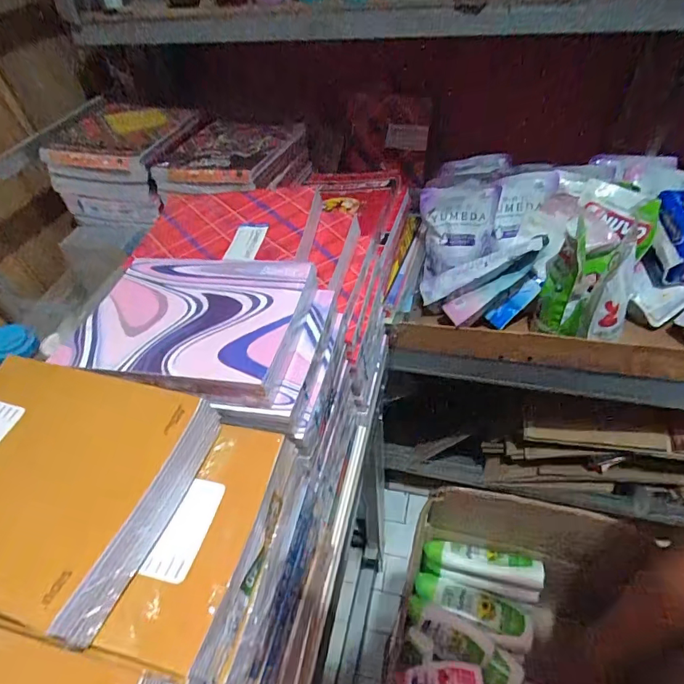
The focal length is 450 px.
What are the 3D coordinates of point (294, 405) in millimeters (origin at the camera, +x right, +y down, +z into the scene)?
(-39, 53, 373)

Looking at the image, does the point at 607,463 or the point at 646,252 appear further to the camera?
the point at 607,463

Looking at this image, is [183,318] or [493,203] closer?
[183,318]

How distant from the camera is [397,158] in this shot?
1.033 metres

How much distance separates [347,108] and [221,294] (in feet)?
1.738

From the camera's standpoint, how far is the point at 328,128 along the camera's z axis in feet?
2.917

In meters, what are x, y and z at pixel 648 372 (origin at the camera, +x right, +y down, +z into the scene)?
(0.483, 0.048, 0.704)

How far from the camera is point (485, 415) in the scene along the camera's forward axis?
1008 mm

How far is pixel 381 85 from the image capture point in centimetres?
72.0

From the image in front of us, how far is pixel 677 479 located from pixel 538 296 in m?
0.490

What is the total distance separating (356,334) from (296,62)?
431mm

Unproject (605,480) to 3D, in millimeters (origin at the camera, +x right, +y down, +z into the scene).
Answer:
(545, 287, 924)

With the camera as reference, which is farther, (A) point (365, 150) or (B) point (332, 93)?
(A) point (365, 150)

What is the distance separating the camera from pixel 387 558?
125.3 cm

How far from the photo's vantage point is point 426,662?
24.76 inches

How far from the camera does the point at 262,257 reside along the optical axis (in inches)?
19.18

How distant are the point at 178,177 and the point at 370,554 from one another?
3.154 feet

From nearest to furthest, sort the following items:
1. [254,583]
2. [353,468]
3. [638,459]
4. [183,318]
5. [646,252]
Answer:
[254,583] → [183,318] → [353,468] → [646,252] → [638,459]

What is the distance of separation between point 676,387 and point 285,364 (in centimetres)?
66.7

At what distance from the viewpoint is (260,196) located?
1.901ft

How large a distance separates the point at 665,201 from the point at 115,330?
0.810 meters

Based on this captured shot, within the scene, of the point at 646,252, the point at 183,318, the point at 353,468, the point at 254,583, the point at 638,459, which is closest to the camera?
the point at 254,583

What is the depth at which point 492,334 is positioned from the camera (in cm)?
72.7
